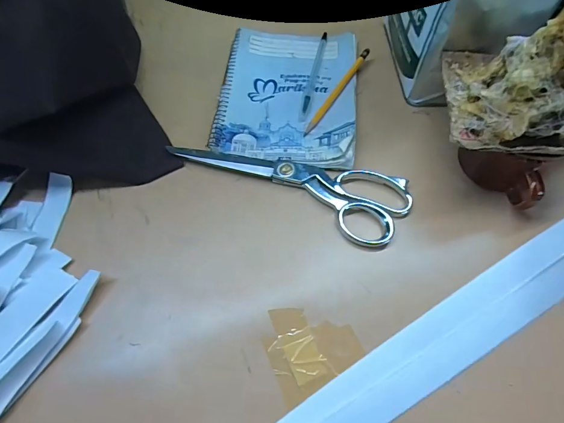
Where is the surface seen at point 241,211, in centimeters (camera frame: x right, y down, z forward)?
(-4.0, 0.0, 35.9)

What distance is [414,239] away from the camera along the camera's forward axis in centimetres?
33.6

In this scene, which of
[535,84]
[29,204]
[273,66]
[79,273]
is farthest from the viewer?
[273,66]

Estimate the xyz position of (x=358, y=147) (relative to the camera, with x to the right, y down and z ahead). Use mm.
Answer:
(82, -69, 393)

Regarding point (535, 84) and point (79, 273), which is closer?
point (535, 84)

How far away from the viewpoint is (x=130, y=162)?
364mm

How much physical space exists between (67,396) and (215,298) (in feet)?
0.420

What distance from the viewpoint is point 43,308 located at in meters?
0.299

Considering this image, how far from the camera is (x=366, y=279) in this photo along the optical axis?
315 mm

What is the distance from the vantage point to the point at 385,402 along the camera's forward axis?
0.271m

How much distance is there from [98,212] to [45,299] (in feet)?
0.296

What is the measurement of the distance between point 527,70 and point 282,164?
211mm

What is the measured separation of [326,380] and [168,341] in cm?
13.0

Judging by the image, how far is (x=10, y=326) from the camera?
0.941ft

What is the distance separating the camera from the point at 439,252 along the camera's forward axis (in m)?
0.331

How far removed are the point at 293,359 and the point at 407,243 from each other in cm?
14.5

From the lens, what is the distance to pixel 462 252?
1.082ft

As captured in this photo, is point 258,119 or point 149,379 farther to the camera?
point 258,119

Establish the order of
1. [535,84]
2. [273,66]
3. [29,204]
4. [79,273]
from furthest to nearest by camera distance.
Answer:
[273,66], [29,204], [79,273], [535,84]

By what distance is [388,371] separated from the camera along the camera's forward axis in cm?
27.9

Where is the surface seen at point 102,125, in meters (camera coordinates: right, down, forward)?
(-0.167, -0.081, 0.340)

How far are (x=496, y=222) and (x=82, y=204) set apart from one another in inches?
15.63

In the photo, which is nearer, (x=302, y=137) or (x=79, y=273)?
(x=79, y=273)
